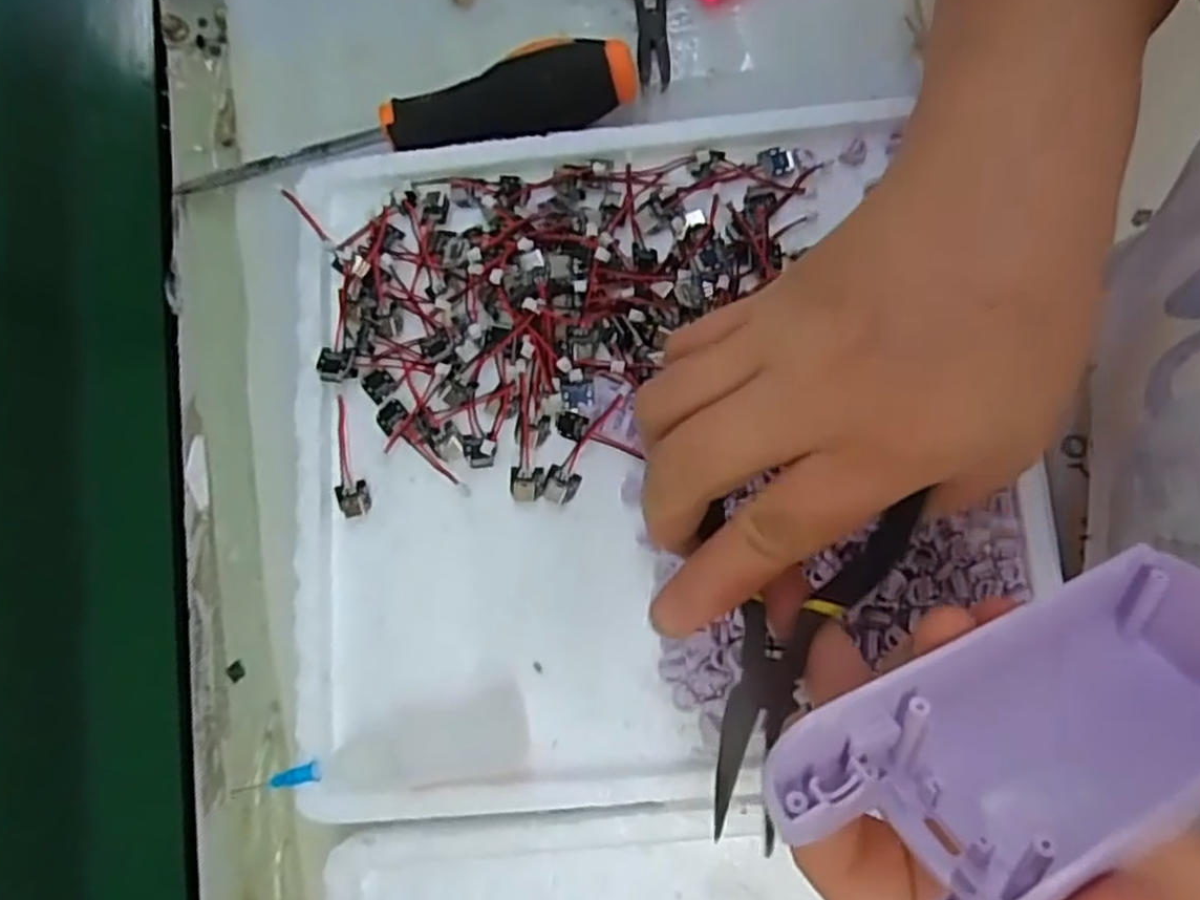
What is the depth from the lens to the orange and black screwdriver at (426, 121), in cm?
31.5
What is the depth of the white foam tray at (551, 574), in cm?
29.9
